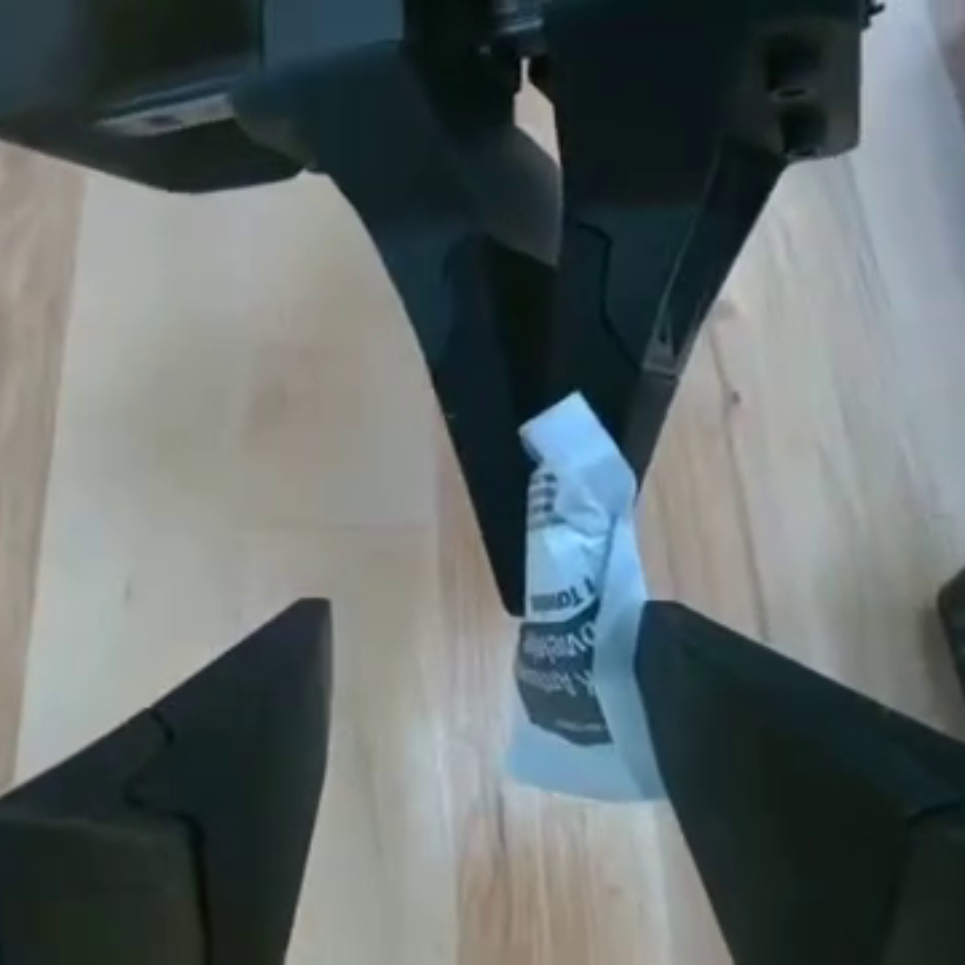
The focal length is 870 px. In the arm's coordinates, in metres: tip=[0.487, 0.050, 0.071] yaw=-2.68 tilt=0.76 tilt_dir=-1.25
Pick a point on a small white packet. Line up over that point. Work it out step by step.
Small white packet: pixel (580, 644)
Spot straight below the gripper: (404, 716)
Offset right in the image ≈ 0.013 m
Offset up in the image ≈ -0.001 m
Image right, in the arm's axes = (cos(yaw), sin(yaw)) = (cos(-2.68), sin(-2.68)) = (-0.895, -0.445)
Image up, in the arm's axes = (-sin(yaw), cos(yaw)) = (0.445, -0.895)
Move = offset right × image right + offset up × image up = 0.013 × (-0.895, -0.445) + (-0.001) × (0.445, -0.895) = (-0.012, -0.005) m
New position = tip + move = (0.487, 0.050) + (-0.012, -0.005) = (0.475, 0.045) m
Distance to move = √((-0.012)² + (-0.005)²) = 0.013 m
Lined up to begin with (within 0.02 m)? 0.013 < 0.02, so yes
